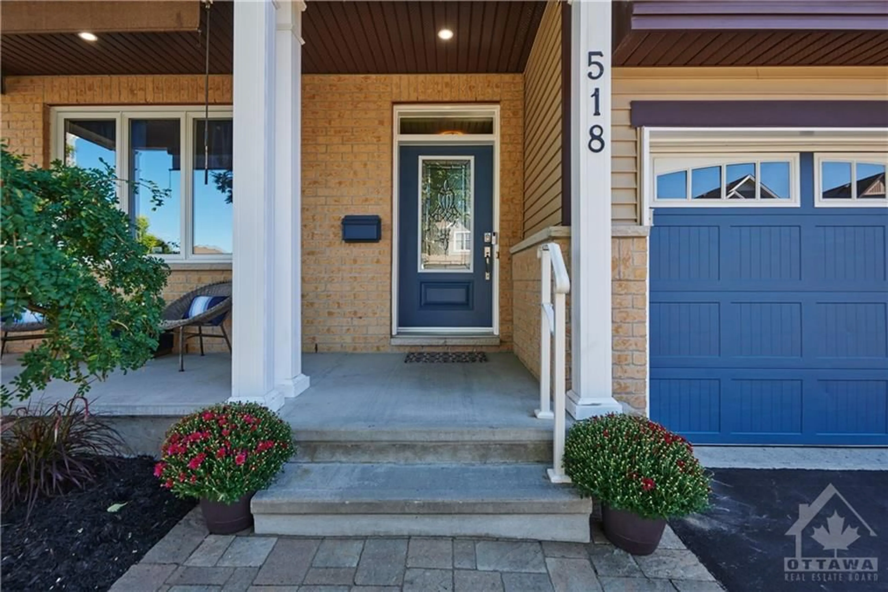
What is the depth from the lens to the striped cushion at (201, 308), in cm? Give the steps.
Edge pixels: (184, 316), (222, 316)
True size across the view ≈ 32.1 cm
Apparent size = 222 − 184 = 38 px
Focal length ≈ 440 px
Distance = focal length × true size ÷ apparent size = 440 × 32.1 ÷ 38 = 371.7 cm
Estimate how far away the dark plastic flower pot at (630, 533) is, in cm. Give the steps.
Edge pixels: (601, 514), (664, 530)
True size across the view ≈ 27.5 cm
Apparent size = √((664 − 601)² + (530 − 514)²) = 65 px
Distance = focal length × true size ÷ apparent size = 440 × 27.5 ÷ 65 = 186.2 cm
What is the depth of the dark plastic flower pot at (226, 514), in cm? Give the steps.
Edge pixels: (202, 514), (252, 514)
True size across the view ≈ 22.1 cm
Apparent size = 252 − 202 = 50 px
Distance = focal length × true size ÷ apparent size = 440 × 22.1 ÷ 50 = 194.5 cm
